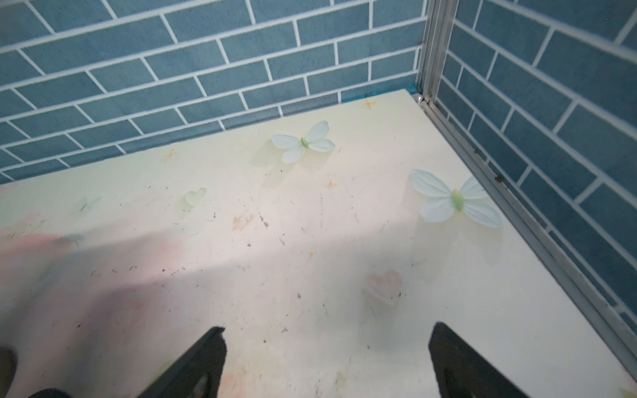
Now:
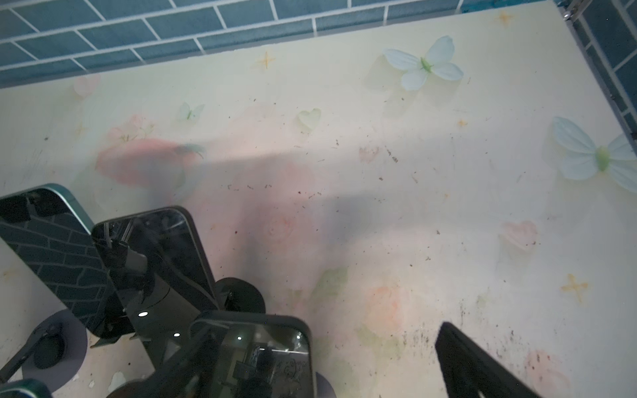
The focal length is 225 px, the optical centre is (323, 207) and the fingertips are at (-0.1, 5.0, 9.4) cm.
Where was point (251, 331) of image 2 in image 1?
out of view
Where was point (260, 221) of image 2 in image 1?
[111, 308]
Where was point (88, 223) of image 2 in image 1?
out of view
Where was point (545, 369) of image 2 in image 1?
out of view
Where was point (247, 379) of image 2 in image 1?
out of view
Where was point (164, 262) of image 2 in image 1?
out of view
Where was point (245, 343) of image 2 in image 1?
out of view
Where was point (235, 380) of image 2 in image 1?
out of view
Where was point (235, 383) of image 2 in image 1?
out of view
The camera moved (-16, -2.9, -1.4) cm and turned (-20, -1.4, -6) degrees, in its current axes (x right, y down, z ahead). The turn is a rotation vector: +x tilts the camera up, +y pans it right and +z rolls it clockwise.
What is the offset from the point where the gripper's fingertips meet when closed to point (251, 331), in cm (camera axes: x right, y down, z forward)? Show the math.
Match in image 1: out of view, so can't triangulate
Depth by eye ~ 11.9 cm
Right of the camera ~ -3.8 cm
Down from the camera ~ 6.2 cm
From the fingertips = (right, down, depth) - fingertips = (-3.8, 6.2, 11.9) - (-0.1, 5.0, 9.4) = (-3.7, 1.2, 2.5) cm
Would closing now pinch that exact spot? no
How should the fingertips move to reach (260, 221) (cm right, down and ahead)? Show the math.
Match in image 1: (111, 308)
Lens distortion: small
Without the rotation = (111, 308) rotated by (20, 1.4, 6) degrees = (131, 203)
Disparity in x = 131 - 260 = -129 px
Pixels from centre = 131 - 323 = -192 px
Depth = (focal length * move right - pixels from centre * move ahead) / disparity = (225 * (-16) - (-192) * (-1.4)) / (-129) = (-3600 - 268.8) / (-129) = -3868.8 / (-129) = 30.0 cm
Right of the camera ~ -8.4 cm
Down from the camera ~ 1.7 cm
From the fingertips = (right, down, depth) - fingertips = (-8.4, 1.7, 30.0) - (-0.1, 5.0, 9.4) = (-8.3, -3.3, 20.6) cm
Would closing now pinch that exact spot? no
